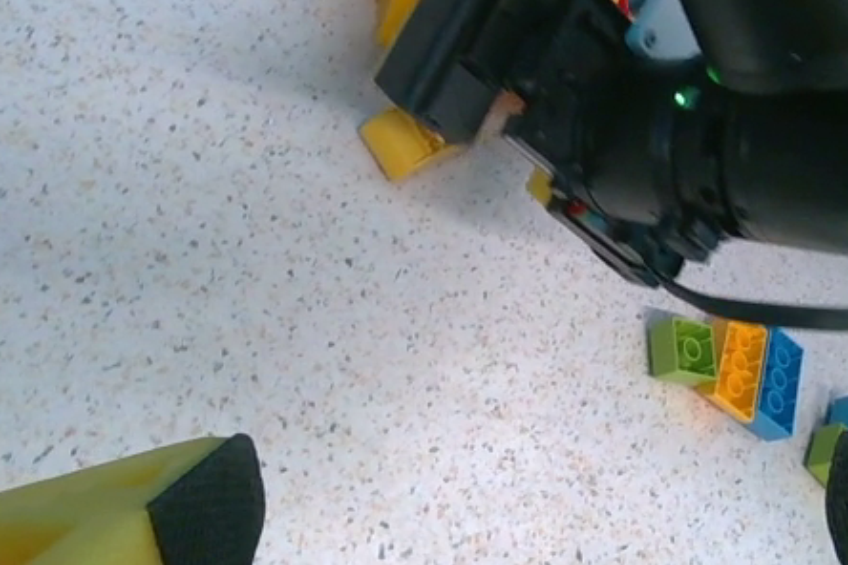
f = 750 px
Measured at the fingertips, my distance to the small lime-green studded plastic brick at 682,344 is 334 millimeters.
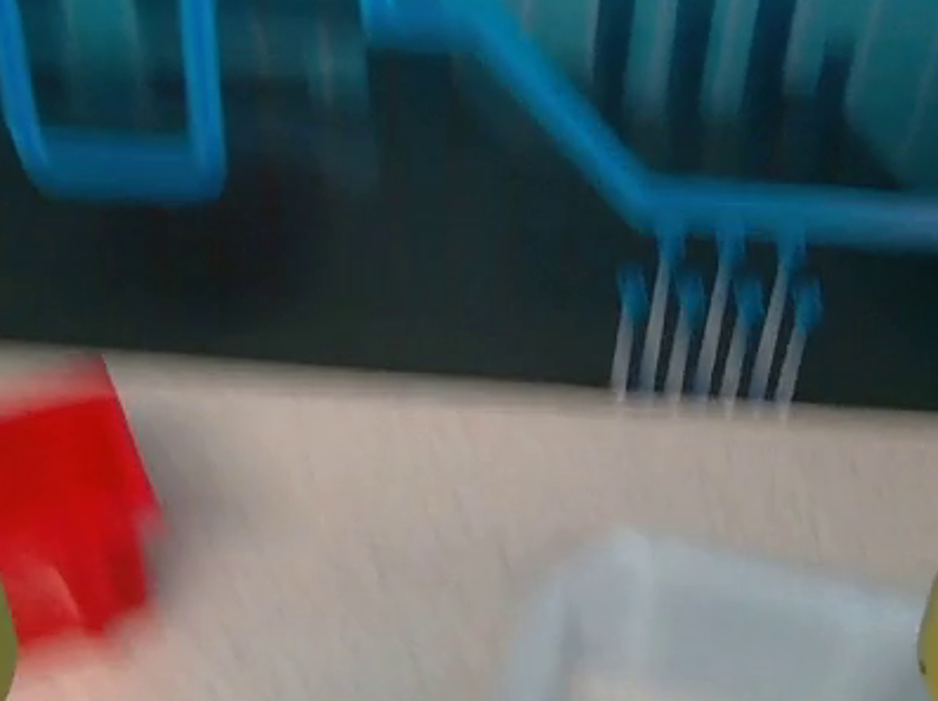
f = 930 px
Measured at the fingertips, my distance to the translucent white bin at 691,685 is 393 millimeters.
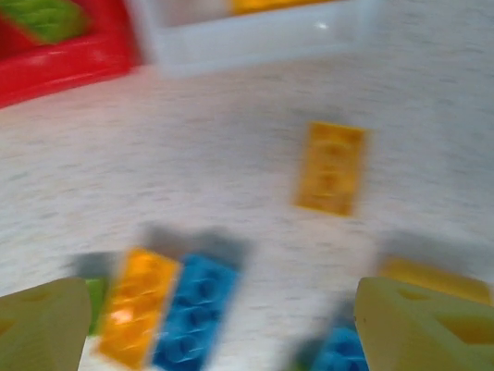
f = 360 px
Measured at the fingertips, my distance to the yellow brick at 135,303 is 128 millimeters.
